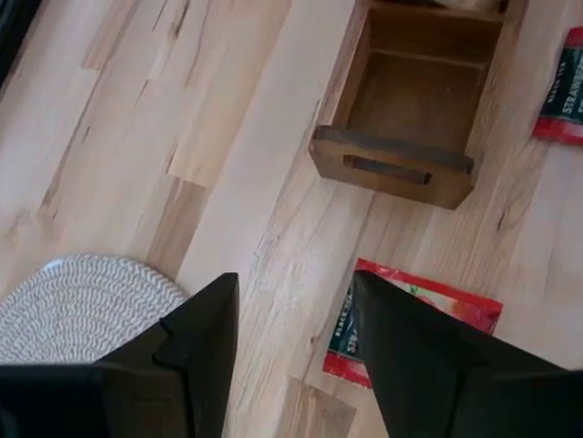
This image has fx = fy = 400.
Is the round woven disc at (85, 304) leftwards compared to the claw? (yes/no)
Yes

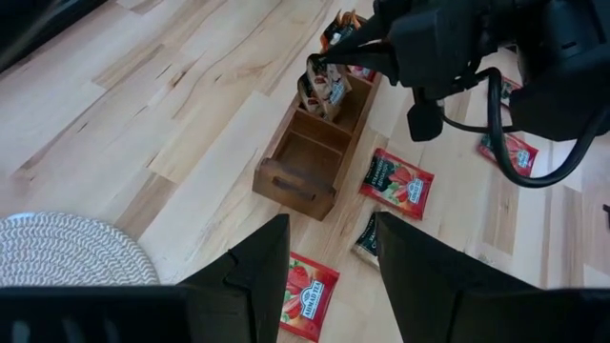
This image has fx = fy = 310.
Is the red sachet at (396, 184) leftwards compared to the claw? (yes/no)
No

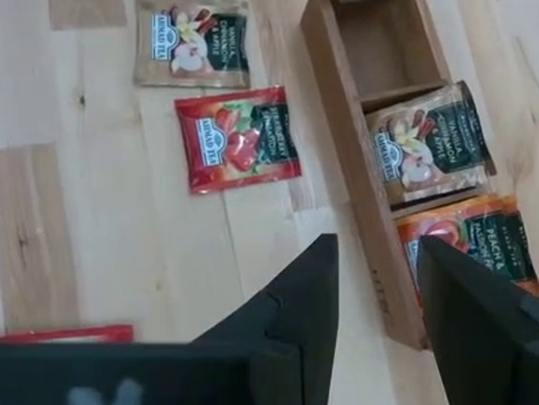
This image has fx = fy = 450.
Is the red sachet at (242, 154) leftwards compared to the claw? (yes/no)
Yes

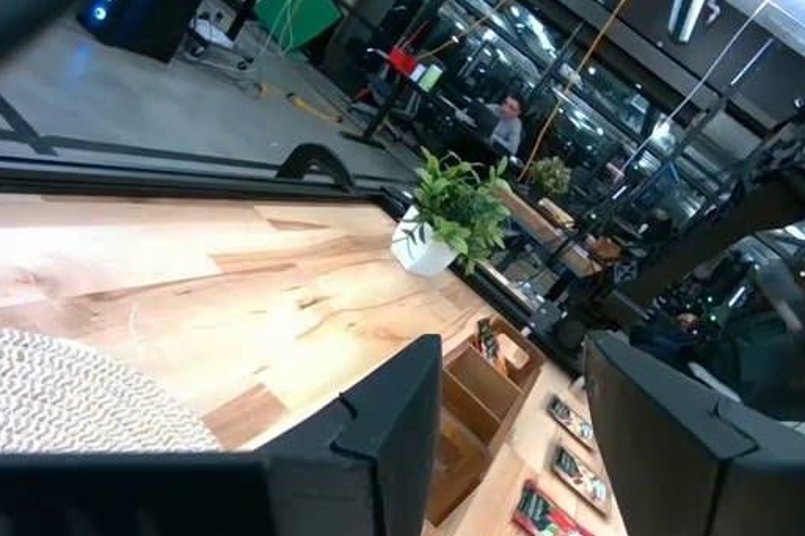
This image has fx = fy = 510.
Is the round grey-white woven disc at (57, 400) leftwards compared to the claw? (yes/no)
Yes

